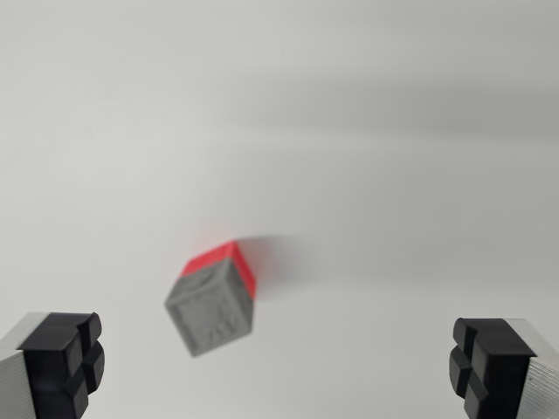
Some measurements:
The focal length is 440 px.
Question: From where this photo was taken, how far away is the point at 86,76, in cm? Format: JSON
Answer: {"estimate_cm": 41.9}

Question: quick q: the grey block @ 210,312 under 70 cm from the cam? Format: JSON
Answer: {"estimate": true}

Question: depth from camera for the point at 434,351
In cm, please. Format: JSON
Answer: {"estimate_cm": 48.9}

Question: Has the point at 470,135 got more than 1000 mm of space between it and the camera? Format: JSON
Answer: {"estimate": false}

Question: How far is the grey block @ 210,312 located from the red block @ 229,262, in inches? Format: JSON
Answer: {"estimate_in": 1.9}

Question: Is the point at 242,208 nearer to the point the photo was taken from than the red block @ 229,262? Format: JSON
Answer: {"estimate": false}

